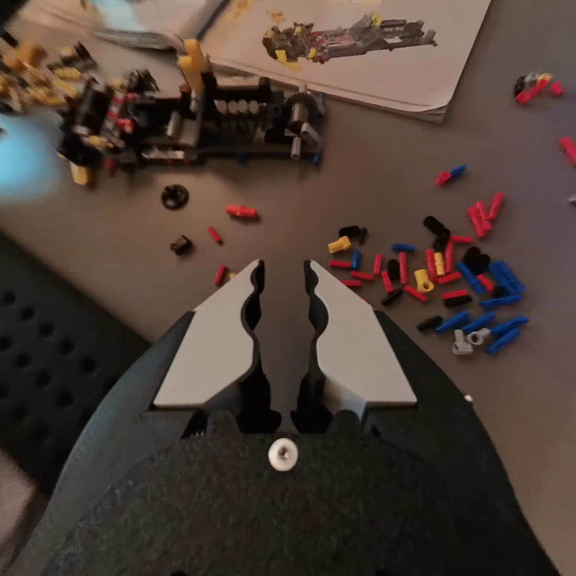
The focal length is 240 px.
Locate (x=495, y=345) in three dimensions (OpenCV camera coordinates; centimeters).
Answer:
(12.9, 3.6, 15.0)

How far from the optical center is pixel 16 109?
263 mm

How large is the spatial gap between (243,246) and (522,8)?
0.339 metres

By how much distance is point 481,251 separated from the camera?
0.562 ft

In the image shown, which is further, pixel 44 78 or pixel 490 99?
pixel 44 78

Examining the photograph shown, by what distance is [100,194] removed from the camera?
0.220 meters

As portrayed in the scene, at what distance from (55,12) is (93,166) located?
0.260 metres

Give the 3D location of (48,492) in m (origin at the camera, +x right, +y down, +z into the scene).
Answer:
(-0.138, 0.118, 0.140)

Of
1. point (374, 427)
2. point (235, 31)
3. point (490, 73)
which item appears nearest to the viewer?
point (374, 427)

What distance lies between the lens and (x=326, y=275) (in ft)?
0.386

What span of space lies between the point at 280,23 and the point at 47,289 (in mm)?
329

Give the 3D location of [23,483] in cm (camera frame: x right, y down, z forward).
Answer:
(-17.0, 12.6, 15.6)

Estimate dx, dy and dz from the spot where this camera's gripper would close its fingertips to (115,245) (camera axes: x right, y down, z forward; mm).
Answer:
(-144, -20, 51)

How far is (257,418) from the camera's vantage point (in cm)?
15.5

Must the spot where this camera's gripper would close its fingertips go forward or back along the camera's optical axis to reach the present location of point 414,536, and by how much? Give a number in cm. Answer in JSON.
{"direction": "back", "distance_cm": 11.3}

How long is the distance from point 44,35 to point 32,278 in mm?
334

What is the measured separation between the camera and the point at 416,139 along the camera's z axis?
7.88 inches

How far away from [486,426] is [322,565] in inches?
6.32

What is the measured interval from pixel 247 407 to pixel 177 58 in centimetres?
34.9

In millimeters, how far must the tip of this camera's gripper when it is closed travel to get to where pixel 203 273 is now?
75

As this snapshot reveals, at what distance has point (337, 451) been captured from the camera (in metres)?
0.050

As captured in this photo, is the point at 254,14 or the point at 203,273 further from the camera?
the point at 254,14

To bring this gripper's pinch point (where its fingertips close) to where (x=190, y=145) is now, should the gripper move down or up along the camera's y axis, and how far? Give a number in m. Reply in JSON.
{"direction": "up", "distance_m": 0.105}

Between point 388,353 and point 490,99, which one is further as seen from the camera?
point 490,99

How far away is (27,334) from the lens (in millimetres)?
167

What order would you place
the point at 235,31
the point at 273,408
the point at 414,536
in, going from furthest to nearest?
the point at 235,31, the point at 273,408, the point at 414,536

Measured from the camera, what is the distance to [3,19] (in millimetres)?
305
